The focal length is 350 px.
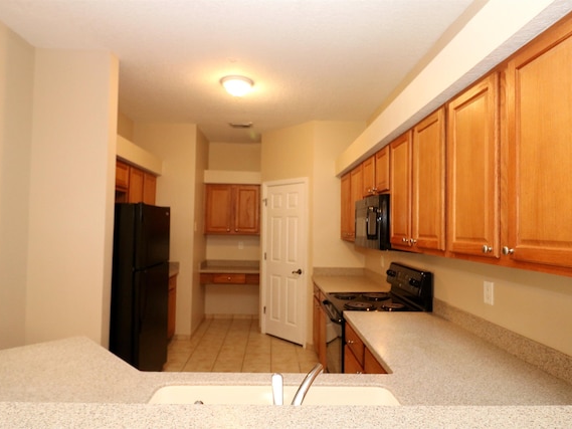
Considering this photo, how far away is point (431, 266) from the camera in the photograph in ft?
8.33

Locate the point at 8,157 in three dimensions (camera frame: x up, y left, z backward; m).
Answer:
(0.37, 1.78, -2.23)

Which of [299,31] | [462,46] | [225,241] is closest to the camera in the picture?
[462,46]

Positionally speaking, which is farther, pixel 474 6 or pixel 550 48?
pixel 474 6

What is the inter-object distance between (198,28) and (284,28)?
56 centimetres

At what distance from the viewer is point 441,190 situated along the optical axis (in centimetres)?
183

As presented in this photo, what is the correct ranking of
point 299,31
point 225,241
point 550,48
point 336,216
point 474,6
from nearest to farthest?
1. point 550,48
2. point 474,6
3. point 299,31
4. point 336,216
5. point 225,241

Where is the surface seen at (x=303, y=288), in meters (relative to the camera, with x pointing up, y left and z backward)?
(-0.88, -0.20, -4.14)

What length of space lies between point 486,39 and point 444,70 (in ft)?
1.14

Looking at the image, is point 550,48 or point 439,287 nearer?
point 550,48

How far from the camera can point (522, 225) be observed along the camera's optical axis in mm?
1223

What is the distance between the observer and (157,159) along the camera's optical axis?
426cm

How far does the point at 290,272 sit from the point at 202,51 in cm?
268

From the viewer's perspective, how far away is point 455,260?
2.19 m

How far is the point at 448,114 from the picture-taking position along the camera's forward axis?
1.78m

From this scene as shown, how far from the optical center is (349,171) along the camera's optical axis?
374cm

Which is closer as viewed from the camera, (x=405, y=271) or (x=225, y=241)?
(x=405, y=271)

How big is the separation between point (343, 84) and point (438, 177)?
5.27 ft

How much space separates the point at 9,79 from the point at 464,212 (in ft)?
9.22

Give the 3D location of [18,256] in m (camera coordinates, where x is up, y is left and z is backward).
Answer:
(-0.29, 1.81, -2.35)

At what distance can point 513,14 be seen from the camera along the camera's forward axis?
120cm

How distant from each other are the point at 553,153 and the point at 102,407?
1.37 m

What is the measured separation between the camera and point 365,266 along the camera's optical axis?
404cm
